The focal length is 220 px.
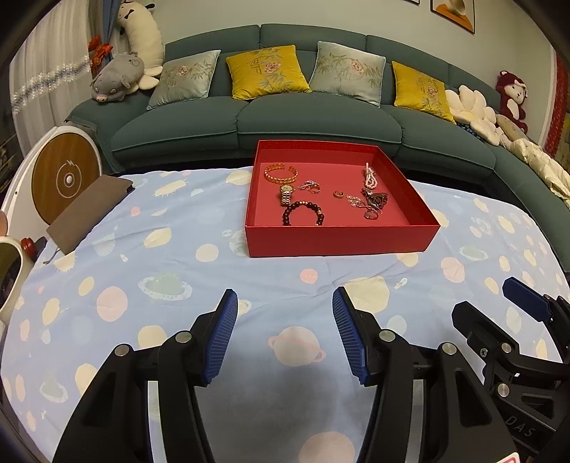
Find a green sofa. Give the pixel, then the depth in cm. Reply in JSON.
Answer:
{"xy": [314, 120], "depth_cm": 79.0}

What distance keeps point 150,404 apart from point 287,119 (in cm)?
92.3

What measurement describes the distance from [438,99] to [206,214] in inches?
57.37

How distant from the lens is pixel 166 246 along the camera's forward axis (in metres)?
0.267

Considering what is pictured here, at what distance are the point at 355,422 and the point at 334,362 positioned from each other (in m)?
0.063

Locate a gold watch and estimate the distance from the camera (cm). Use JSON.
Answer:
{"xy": [285, 194], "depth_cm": 32.0}

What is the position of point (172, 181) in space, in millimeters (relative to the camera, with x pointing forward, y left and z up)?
(378, 220, 112)

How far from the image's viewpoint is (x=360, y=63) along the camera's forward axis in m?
0.904

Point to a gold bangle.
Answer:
(281,173)

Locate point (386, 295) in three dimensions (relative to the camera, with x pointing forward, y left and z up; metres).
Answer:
(0.222, -0.111, -0.063)

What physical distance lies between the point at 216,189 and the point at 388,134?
0.793 metres

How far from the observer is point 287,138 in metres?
0.818

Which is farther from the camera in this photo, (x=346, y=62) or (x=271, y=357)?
(x=346, y=62)

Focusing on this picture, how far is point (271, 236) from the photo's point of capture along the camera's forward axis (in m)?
0.232

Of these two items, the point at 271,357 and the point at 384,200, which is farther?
the point at 384,200

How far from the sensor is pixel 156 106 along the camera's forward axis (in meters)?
0.972

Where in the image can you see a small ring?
[337, 194]

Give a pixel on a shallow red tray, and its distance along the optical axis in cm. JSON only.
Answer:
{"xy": [338, 242], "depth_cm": 24.4}

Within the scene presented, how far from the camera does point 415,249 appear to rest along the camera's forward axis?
263 millimetres

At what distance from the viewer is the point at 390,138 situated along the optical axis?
0.800 metres

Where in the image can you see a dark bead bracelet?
(303, 212)

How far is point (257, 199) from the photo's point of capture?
336 mm
